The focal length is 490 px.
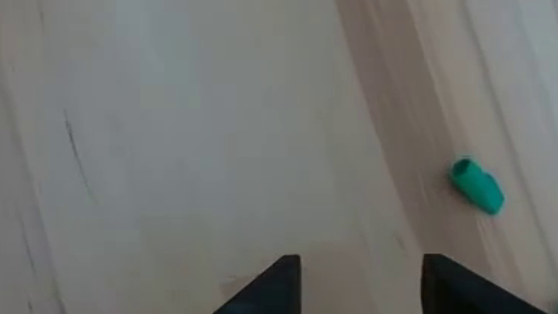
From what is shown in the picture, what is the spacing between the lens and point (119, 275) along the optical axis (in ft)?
0.490

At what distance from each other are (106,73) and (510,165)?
14.3 centimetres

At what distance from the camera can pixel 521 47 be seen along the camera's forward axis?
18.5 centimetres

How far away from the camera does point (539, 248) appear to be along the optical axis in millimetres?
170

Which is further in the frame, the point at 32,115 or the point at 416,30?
the point at 416,30

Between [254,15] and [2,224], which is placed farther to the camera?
[254,15]

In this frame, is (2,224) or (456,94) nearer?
(2,224)

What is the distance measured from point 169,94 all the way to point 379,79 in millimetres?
72

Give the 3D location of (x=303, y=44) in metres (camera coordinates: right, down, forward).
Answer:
(0.009, -0.039, 0.172)

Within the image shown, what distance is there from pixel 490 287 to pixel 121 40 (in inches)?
5.28

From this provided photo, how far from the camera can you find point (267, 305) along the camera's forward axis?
7.6cm

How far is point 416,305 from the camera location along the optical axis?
0.523 ft

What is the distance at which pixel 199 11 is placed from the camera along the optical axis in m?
0.169

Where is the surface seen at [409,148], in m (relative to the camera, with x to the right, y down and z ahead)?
(0.046, -0.003, 0.170)

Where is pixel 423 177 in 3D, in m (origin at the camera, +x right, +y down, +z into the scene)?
(0.051, 0.007, 0.169)

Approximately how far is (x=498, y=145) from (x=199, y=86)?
10.9 centimetres

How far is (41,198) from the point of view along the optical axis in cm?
15.1

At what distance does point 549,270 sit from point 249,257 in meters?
0.109

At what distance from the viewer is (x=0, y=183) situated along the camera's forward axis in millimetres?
150

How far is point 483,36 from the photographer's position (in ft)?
0.601

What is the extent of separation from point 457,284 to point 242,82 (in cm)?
10.5
